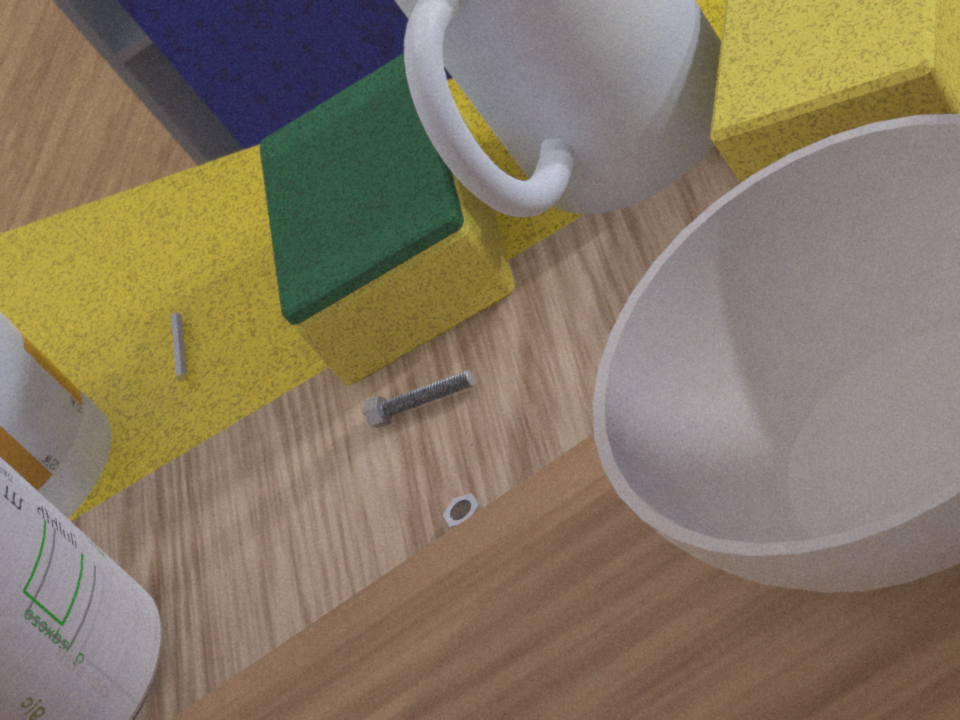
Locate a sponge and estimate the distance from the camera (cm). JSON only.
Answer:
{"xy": [375, 229], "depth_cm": 63.1}

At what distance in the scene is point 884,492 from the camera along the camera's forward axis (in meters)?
0.491

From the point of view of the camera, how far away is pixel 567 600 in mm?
528

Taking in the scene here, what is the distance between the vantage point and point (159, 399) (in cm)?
70.1

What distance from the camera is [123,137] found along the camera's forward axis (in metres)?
2.687

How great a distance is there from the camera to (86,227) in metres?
0.797

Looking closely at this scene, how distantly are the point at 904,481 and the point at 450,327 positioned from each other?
0.185 m

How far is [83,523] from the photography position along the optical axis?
67.8cm

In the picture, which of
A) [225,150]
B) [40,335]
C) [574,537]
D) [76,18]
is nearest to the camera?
[574,537]

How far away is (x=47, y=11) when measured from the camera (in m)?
3.039

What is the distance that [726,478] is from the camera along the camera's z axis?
1.652ft

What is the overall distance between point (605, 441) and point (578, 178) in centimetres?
16.3

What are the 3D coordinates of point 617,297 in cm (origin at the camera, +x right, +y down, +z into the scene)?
(3.8, -1.7, 61.1)

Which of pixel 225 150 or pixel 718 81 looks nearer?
pixel 718 81

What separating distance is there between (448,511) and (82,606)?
101 millimetres

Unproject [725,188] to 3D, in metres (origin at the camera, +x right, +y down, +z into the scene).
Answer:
(0.069, -0.048, 0.617)

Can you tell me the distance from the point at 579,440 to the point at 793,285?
0.284ft

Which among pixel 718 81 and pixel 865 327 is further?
pixel 718 81
